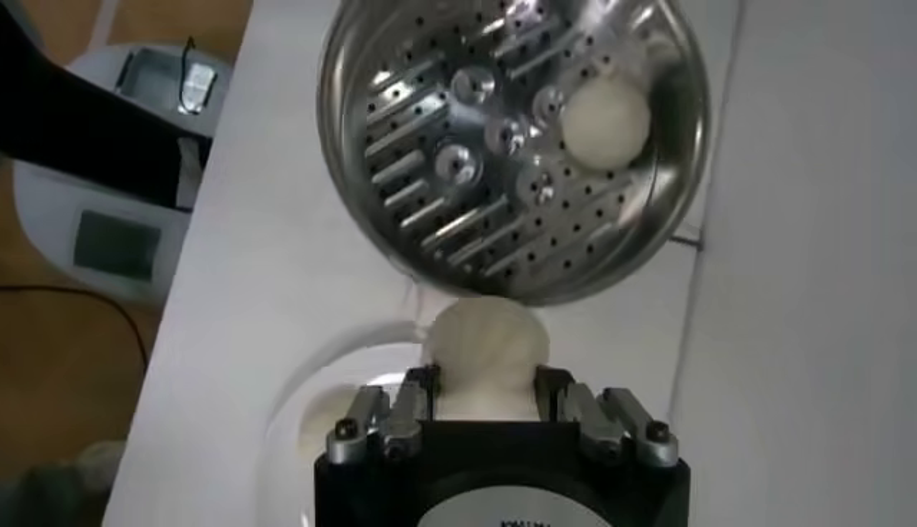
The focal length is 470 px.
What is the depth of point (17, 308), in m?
1.211
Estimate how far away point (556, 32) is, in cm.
42.4
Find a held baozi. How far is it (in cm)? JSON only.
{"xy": [485, 351], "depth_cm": 23.1}
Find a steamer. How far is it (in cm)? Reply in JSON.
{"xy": [431, 85], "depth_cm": 41.0}
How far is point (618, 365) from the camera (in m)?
0.559
